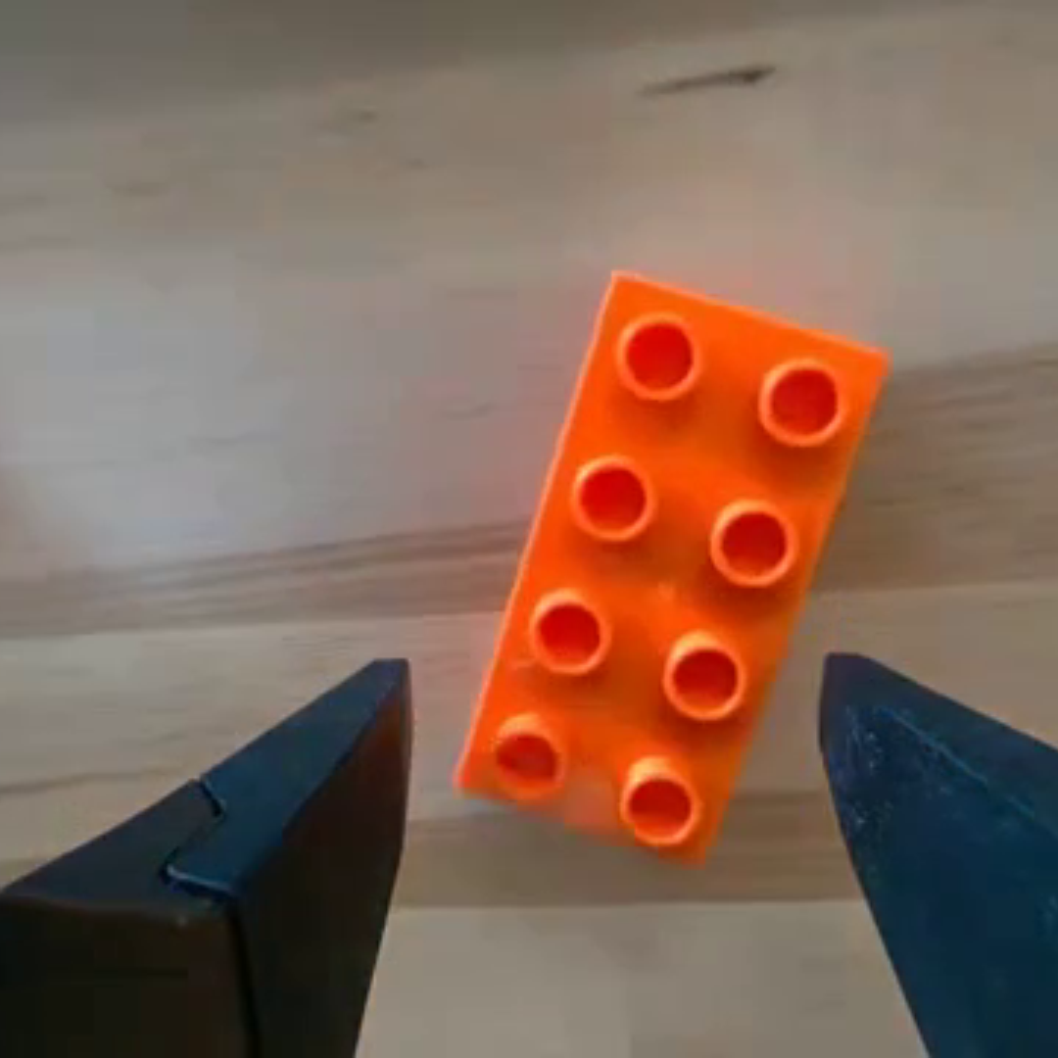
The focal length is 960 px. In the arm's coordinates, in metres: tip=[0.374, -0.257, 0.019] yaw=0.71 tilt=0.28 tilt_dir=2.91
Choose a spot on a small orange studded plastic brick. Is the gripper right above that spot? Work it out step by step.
Small orange studded plastic brick: pixel (674, 559)
Spot straight below the gripper: (629, 685)
Gap right in the picture ≈ 0.005 m
Gap up in the picture ≈ 0.015 m
Picture right, in the arm's axes = (cos(yaw), sin(yaw)) = (cos(0.71), sin(0.71)) = (0.758, 0.652)
Picture up, in the arm's axes = (-sin(yaw), cos(yaw)) = (-0.652, 0.758)
Move = gap right * picture right + gap up * picture up = 0.005 * (0.758, 0.652) + 0.015 * (-0.652, 0.758) = (-0.006, 0.015) m
New position = tip + move = (0.374, -0.257) + (-0.006, 0.015) = (0.368, -0.242) m
Length of the move = sqrt((-0.006)^2 + 0.015^2) = 0.016 m
Lined up (within 0.02 m)? 0.016 < 0.02, so yes
